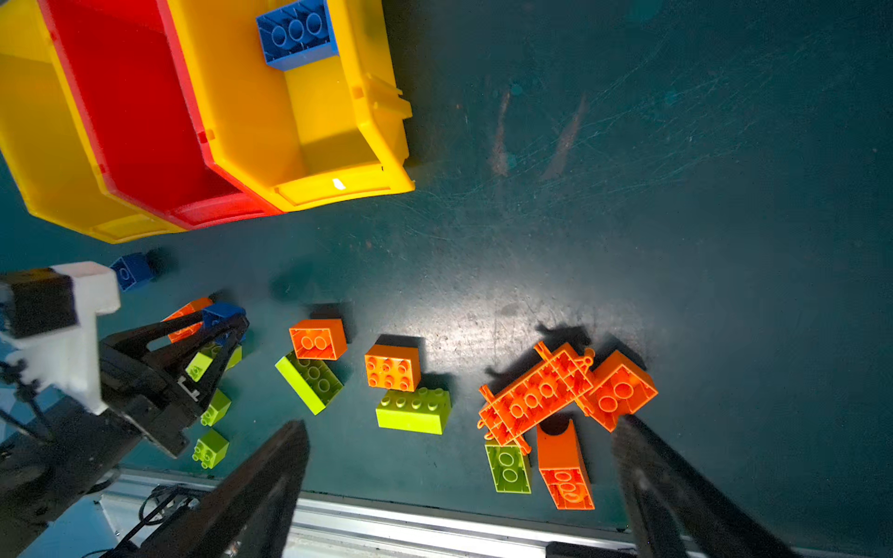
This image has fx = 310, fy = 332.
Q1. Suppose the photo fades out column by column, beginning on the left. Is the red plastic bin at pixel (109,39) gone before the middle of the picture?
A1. Yes.

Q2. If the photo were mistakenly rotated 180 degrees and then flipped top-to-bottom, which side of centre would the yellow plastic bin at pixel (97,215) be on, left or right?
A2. Right.

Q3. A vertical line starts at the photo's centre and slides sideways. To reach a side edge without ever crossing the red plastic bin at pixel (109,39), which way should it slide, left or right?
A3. Right.

